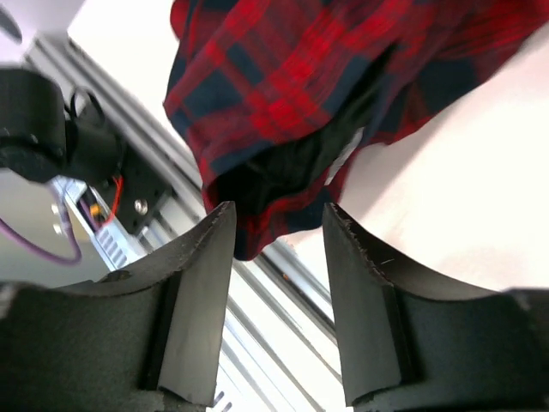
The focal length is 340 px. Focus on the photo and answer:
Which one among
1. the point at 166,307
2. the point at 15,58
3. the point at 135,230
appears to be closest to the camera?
the point at 166,307

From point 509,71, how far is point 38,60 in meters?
0.641

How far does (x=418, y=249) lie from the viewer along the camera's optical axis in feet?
0.871

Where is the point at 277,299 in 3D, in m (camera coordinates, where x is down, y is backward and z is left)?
(0.089, -0.300, -0.001)

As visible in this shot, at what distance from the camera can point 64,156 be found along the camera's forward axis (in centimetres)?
30.5

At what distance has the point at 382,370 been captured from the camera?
66mm

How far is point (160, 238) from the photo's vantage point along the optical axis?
363mm

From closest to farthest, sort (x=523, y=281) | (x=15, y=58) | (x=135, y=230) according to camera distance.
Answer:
(x=523, y=281)
(x=135, y=230)
(x=15, y=58)

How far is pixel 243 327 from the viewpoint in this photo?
304 mm

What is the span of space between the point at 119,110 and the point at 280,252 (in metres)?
0.292

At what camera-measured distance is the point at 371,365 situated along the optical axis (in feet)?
0.241

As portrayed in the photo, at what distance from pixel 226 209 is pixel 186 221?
234mm

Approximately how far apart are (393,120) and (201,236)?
22.0 centimetres

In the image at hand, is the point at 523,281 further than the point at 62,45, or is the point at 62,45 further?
the point at 62,45

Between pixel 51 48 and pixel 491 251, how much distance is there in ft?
2.130

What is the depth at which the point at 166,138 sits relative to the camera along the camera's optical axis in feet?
1.296

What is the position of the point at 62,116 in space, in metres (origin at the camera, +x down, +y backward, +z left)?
(-0.074, -0.311, 0.195)

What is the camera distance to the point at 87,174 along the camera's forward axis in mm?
348

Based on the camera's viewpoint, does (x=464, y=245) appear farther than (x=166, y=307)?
Yes

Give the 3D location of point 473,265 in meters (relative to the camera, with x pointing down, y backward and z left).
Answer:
(0.050, -0.247, -0.145)

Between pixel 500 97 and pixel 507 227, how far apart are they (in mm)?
102

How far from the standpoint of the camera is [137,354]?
0.205ft

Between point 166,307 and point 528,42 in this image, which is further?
point 528,42
